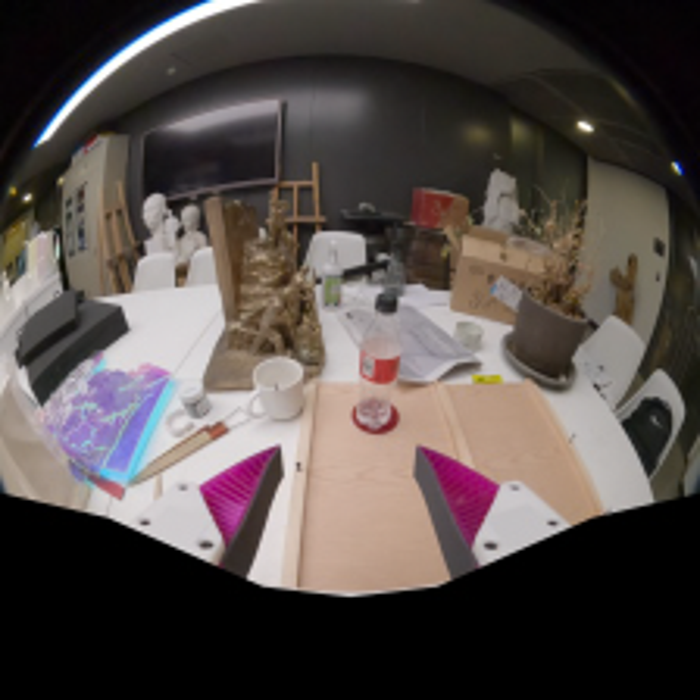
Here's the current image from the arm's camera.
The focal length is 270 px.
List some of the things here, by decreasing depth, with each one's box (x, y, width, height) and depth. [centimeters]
1. white chair: [303, 231, 63, 47]; 148.9 cm
2. white chair: [131, 253, 44, 41]; 143.5 cm
3. white chair: [184, 247, 35, 41]; 137.8 cm
4. clear plastic bottle: [322, 241, 22, 68]; 81.6 cm
5. cardboard box: [450, 228, 94, 97]; 81.3 cm
6. potted dried plant: [512, 197, 82, 181]; 54.1 cm
7. white mug: [247, 356, 56, 63]; 52.5 cm
8. wooden handled knife: [131, 422, 100, 62]; 44.0 cm
9. clear plastic bottle: [356, 294, 44, 137]; 38.1 cm
10. wooden drawing board: [281, 381, 322, 213]; 33.2 cm

